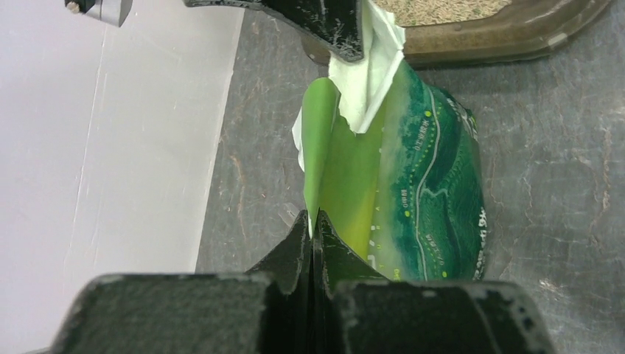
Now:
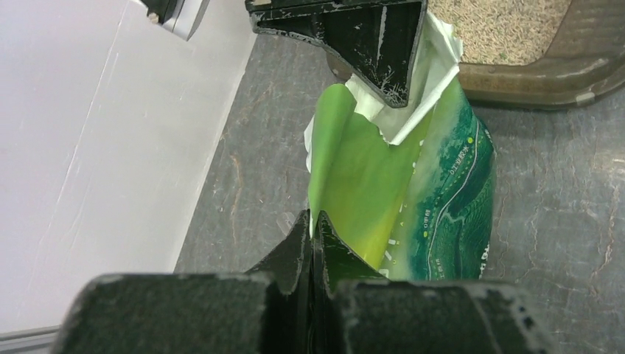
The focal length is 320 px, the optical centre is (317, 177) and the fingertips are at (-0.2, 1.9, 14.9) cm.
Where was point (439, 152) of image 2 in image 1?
[399, 132]
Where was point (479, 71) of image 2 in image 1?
[444, 32]
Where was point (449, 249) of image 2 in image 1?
[439, 223]
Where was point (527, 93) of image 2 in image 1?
[498, 45]
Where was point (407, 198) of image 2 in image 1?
[379, 183]
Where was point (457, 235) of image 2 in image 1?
[443, 208]
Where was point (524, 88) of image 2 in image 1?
[494, 41]
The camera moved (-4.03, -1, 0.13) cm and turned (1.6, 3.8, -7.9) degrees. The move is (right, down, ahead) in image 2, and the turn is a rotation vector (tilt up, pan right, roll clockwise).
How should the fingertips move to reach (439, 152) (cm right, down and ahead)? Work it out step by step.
Match in image 1: (399, 132)
Lens distortion: small
Corrected for the turn = (399, 132) rotated by (-1.6, -3.8, 7.9) degrees = (381, 152)
Disparity in x = 381 - 439 = -58 px
Pixels from centre = 381 - 317 = 64 px
Depth = (focal length * move right - pixels from centre * move ahead) / disparity = (320 * (-4.03) - 64 * 0.13) / (-58) = (-1289.6 - 8.32) / (-58) = -1297.92 / (-58) = 22.4 cm
Right of the camera = (x - centre x) * depth / focal length = (439 - 317) * 22.4 / 320 = 8.5 cm
Down from the camera = (y - centre y) * depth / focal length = (152 - 177) * 22.4 / 320 = -1.8 cm
Offset = (right, down, depth) - fingertips = (8.5, -1.8, 22.4) - (-0.2, 1.9, 14.9) = (8.7, -3.7, 7.5) cm
Between the fingers? no
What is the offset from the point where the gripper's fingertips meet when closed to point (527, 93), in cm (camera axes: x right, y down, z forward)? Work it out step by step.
Match in image 1: (498, 45)
Lens distortion: small
Corrected for the turn = (498, 45) rotated by (-1.6, -3.8, 7.9) degrees = (484, 83)
Disparity in x = 484 - 527 = -43 px
Pixels from centre = 484 - 317 = 167 px
Depth = (focal length * move right - pixels from centre * move ahead) / disparity = (320 * (-4.03) - 167 * 0.13) / (-43) = (-1289.6 - 21.71) / (-43) = -1311.31 / (-43) = 30.5 cm
Right of the camera: about 20.3 cm
Down from the camera: about -8.2 cm
Offset = (right, down, depth) - fingertips = (20.3, -8.2, 30.5) - (-0.2, 1.9, 14.9) = (20.5, -10.1, 15.6) cm
Between the fingers? no
